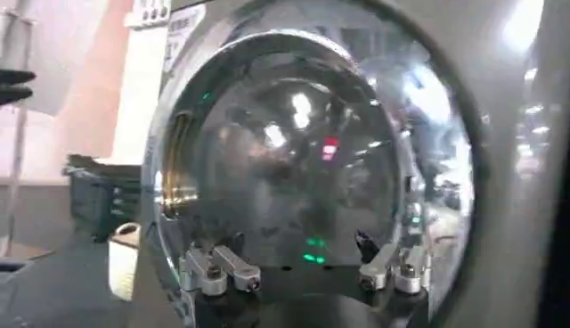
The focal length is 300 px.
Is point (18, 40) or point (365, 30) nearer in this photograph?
point (365, 30)

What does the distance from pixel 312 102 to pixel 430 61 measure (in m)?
0.165

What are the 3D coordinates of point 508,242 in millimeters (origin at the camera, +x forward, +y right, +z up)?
(320, 242, -80)

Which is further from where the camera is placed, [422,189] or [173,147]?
[173,147]

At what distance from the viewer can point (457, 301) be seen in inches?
13.16

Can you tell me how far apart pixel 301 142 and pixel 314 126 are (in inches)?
1.22

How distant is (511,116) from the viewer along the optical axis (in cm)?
31.5

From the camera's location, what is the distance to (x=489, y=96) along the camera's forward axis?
319mm

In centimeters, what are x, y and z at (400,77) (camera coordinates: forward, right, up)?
(34.9, 13.3, 10.9)

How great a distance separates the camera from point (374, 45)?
1.201ft

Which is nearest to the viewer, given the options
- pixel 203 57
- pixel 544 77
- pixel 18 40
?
pixel 544 77

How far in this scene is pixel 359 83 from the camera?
1.247 feet

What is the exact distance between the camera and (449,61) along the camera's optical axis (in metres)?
0.334

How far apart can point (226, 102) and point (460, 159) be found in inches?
14.52

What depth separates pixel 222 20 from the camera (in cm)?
50.2

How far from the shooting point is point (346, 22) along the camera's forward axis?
15.19 inches

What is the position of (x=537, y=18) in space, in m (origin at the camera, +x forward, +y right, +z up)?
(0.299, 0.255, 0.155)

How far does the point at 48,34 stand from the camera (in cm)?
131.9

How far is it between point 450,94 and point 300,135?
0.203 m

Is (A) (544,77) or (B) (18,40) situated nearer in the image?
(A) (544,77)

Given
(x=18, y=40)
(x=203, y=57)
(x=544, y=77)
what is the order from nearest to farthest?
1. (x=544, y=77)
2. (x=203, y=57)
3. (x=18, y=40)

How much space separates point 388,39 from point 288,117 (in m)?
0.175

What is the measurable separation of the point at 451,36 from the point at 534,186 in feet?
0.626
